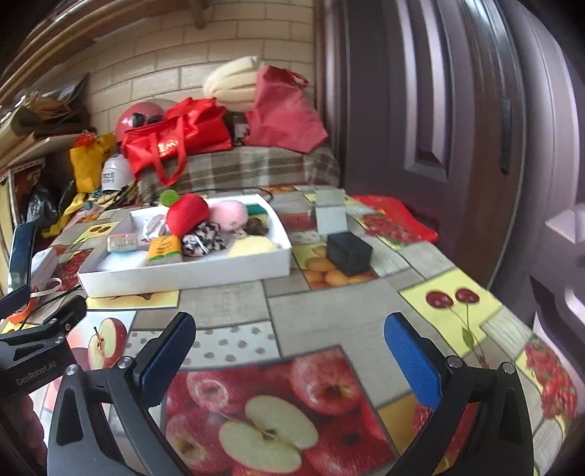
camera range to the spot at 458,232	487 millimeters
Euclidean the spot at 176,165–the spot at 173,304	598 millimeters
more distant of the spot at 176,165 / the spot at 290,230	the spot at 176,165
